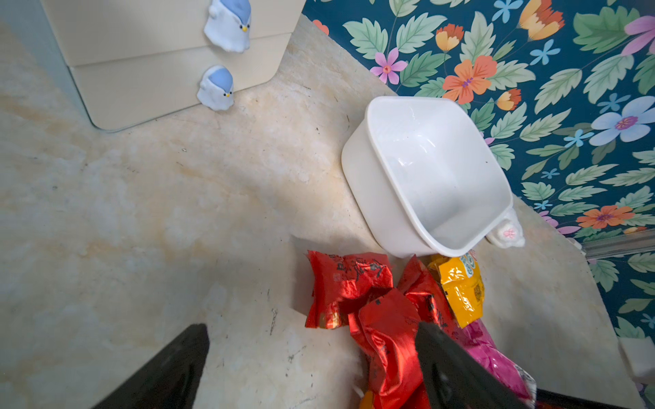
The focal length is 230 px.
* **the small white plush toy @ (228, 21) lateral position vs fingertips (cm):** 6 to the left
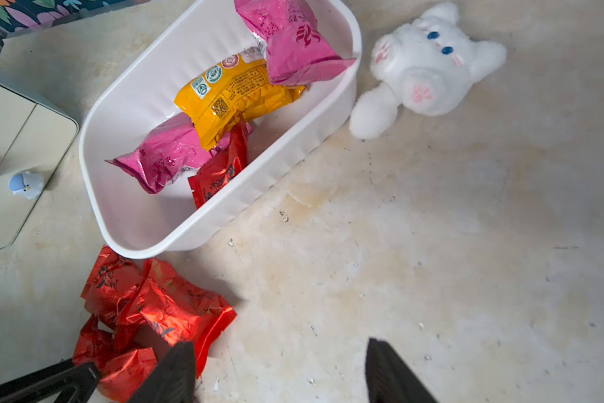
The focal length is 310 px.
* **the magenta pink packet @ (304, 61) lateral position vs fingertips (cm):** 2 to the right
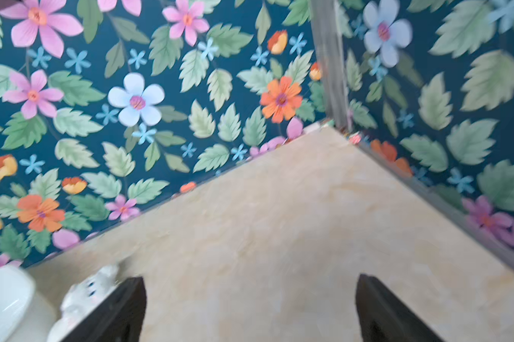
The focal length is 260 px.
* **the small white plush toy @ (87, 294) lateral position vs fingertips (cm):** 20 to the left
